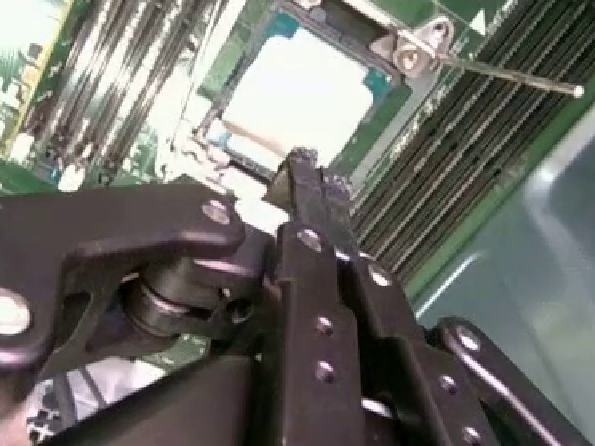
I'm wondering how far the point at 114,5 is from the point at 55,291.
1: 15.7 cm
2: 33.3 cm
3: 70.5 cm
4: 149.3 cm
1
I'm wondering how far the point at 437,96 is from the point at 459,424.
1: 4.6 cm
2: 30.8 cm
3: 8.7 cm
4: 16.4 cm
4
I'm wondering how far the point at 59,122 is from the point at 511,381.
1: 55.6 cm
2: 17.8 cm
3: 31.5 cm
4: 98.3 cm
2
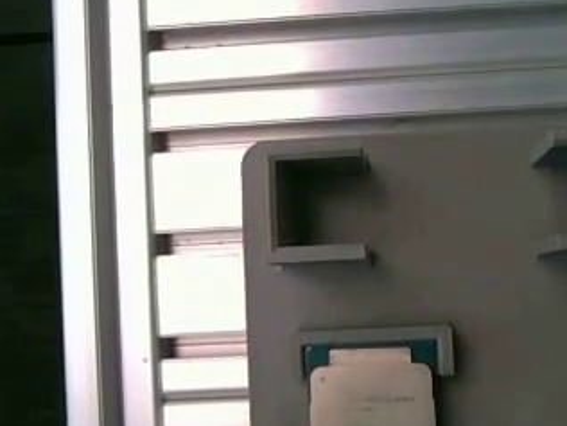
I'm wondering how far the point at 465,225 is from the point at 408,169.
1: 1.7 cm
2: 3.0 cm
2
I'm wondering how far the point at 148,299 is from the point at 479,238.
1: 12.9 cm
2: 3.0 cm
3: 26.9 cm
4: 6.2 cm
1
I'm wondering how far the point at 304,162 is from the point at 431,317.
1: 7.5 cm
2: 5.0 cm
1
